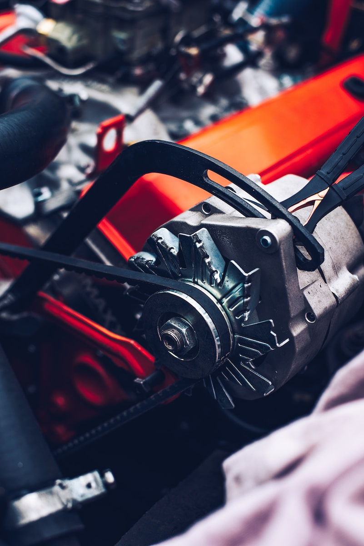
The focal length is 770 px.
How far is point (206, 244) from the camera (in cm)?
51.1
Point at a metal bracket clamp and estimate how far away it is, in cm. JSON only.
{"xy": [57, 498], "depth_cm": 52.1}
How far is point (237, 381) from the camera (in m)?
0.534
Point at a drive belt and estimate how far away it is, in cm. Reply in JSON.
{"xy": [124, 417], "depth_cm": 59.2}
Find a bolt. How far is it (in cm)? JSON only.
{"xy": [178, 336], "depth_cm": 50.4}
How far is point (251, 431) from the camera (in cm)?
70.0
